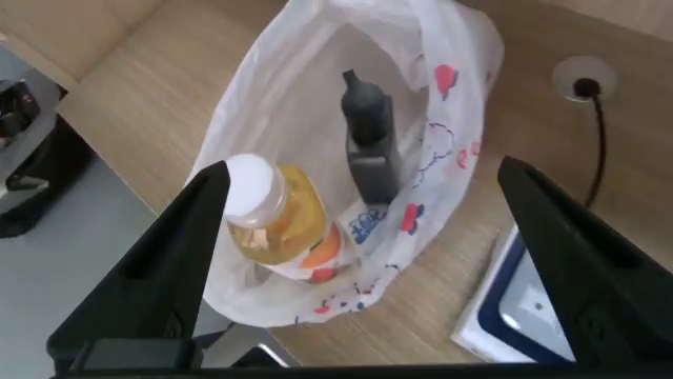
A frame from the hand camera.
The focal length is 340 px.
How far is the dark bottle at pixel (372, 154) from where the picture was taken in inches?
11.0 in
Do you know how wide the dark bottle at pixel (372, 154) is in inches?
1.6 in
